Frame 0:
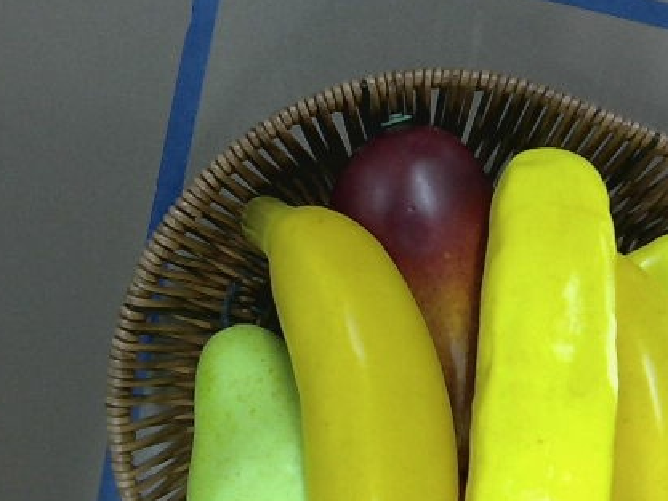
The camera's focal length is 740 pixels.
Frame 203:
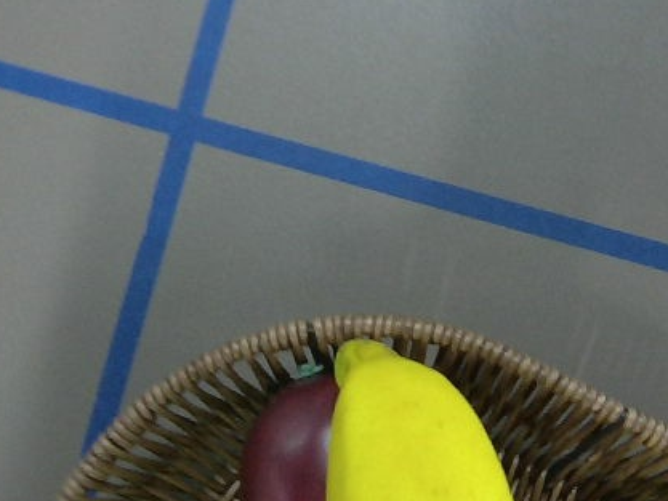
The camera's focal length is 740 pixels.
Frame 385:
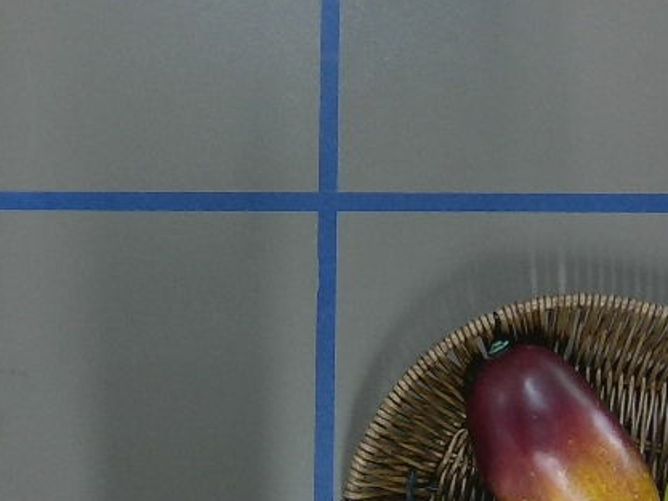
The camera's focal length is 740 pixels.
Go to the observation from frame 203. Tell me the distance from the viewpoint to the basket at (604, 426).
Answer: Somewhere near 9.5 in.
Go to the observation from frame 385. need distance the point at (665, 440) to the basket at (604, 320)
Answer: I'd say 3.0 in.
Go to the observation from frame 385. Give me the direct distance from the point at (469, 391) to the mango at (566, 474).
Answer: Just about 2.2 in.
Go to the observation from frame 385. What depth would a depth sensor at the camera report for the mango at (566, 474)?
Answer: That's 12.3 in.
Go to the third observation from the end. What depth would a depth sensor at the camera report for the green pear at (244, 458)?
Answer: Estimated at 9.3 in.
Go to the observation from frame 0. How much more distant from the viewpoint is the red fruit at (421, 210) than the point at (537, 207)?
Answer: Depth difference is 1.4 in.
